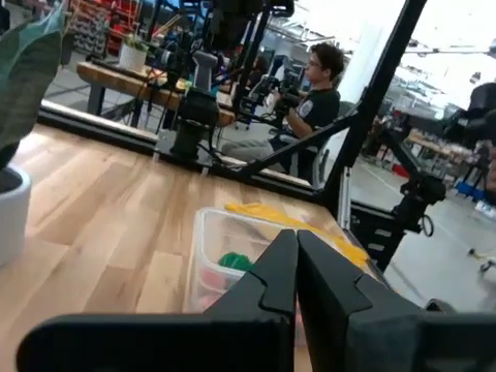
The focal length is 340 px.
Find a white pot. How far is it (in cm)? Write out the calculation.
Pixel: (131, 56)
Endpoints: (120, 54), (145, 61)
Size in the image = sqrt((145 - 120)^2 + (61 - 54)^2) = 26 px
Physical size ≈ 13.8 cm
Distance = focal length * physical size / size in the image = 340 * 13.8 / 26 = 180.5 cm
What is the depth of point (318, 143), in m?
0.762
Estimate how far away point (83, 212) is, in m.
0.438
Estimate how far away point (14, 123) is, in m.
0.267
